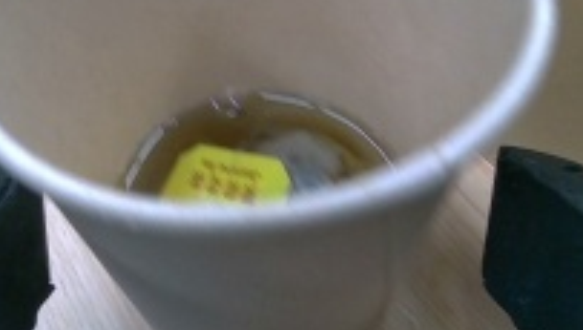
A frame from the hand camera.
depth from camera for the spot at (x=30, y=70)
77 mm
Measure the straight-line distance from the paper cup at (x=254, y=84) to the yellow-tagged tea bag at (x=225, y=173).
23 mm
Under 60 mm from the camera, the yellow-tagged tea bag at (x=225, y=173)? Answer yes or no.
no
